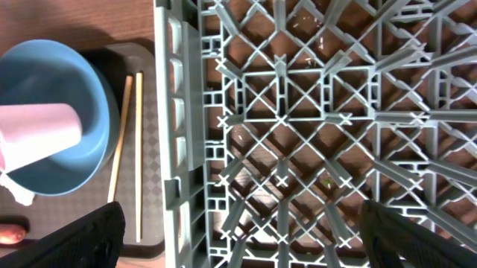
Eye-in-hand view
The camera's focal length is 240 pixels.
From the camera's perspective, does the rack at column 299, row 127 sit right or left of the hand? Right
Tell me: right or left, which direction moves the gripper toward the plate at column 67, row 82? Left
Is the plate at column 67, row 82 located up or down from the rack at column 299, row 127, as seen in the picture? Up
